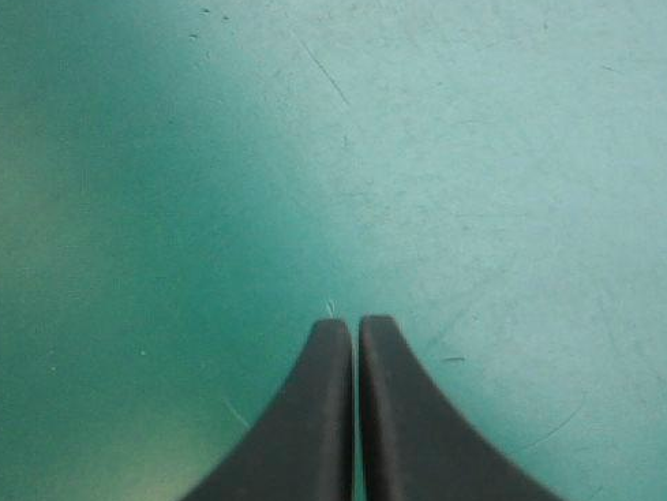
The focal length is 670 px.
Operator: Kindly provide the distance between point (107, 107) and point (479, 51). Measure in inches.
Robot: 6.7
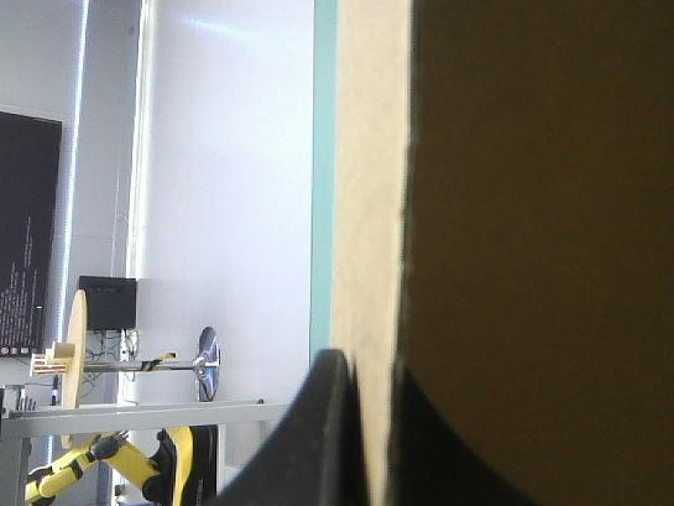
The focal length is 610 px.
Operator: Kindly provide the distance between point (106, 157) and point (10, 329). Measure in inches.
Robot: 43.8
